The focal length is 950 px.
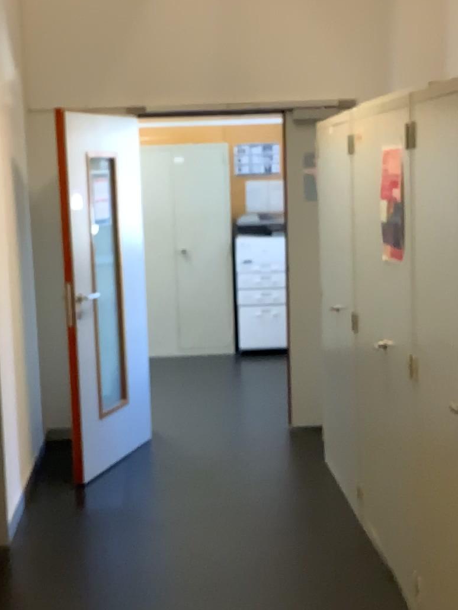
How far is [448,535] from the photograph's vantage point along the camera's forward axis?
299 cm

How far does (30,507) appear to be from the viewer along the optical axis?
190 inches

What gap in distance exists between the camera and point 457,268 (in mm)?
2763

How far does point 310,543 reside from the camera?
14.0 feet

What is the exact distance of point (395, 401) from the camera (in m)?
3.65

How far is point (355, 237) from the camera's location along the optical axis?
13.8ft

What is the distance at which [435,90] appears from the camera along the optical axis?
288cm
